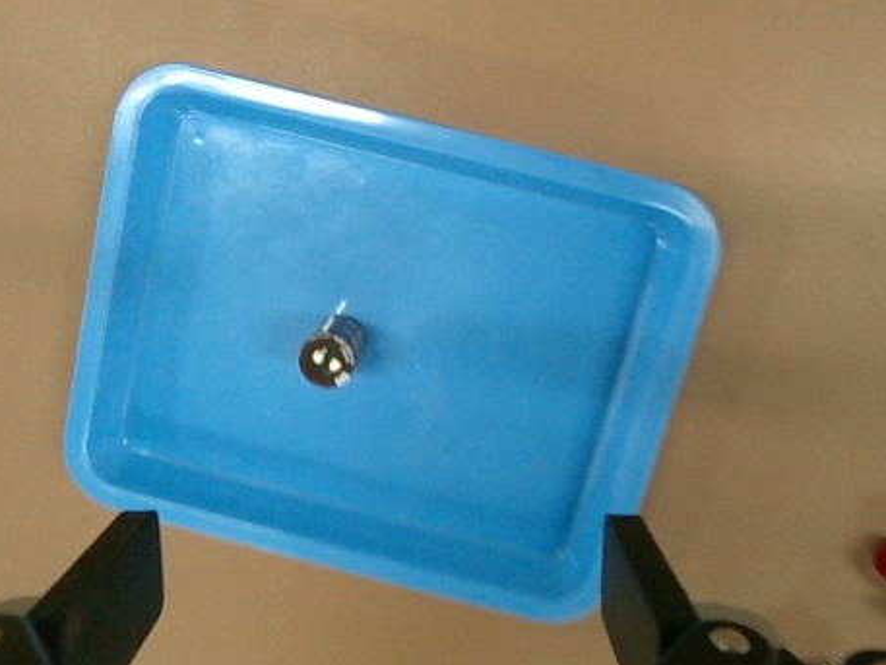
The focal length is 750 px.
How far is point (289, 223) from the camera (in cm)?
43.2
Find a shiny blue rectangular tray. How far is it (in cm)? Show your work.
Location: (524, 287)
Edges: (92, 273), (668, 417)
Size in the image = sqrt((668 - 92)^2 + (417 - 273)^2) = 594 px
Actual size ≈ 33.0 cm
Depth = focal length * actual size / size in the image = 750 * 33.0 / 594 = 41.7 cm
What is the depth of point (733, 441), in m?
0.44
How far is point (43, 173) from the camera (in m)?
0.43
